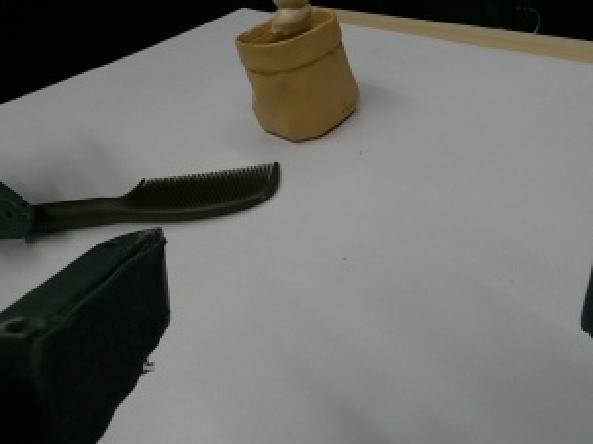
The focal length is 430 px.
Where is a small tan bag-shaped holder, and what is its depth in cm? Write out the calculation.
Pixel: (300, 75)
Edges: (289, 37), (315, 135)
Apparent size = sqrt((315 - 289)^2 + (135 - 37)^2) = 101 px
Real size ≈ 7.3 cm
Distance from the camera = focal length * real size / apparent size = 430 * 7.3 / 101 = 31.1 cm
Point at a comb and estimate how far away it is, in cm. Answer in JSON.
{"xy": [204, 194], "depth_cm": 28.9}
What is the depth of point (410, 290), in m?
0.206
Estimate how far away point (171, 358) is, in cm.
20.1
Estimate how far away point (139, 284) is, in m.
0.076
